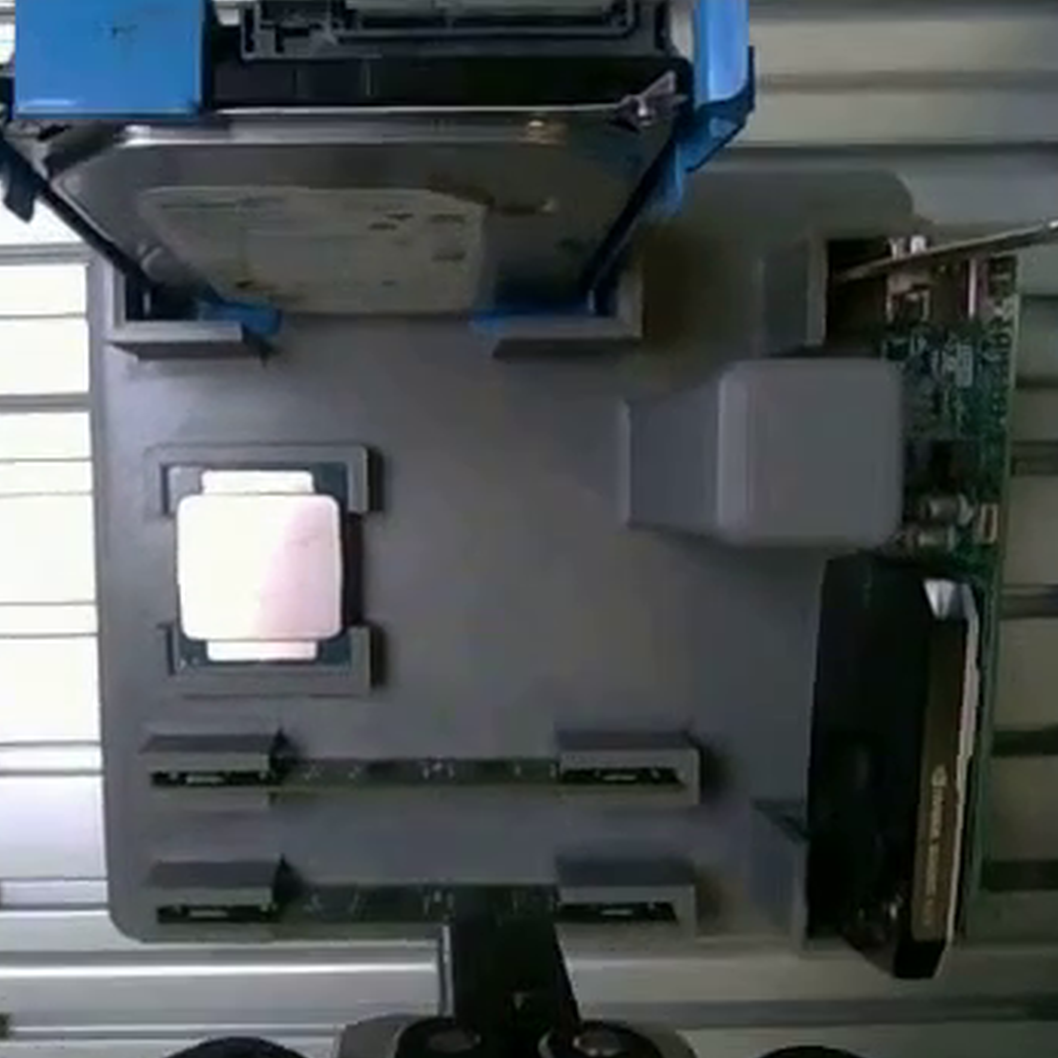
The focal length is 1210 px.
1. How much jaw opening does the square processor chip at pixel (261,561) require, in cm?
~4.3 centimeters
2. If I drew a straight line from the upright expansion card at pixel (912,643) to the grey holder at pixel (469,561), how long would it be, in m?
~0.117 meters
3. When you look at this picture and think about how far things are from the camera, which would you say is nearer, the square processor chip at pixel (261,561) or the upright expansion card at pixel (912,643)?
The upright expansion card
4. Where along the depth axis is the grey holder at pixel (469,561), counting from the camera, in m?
~0.327 meters
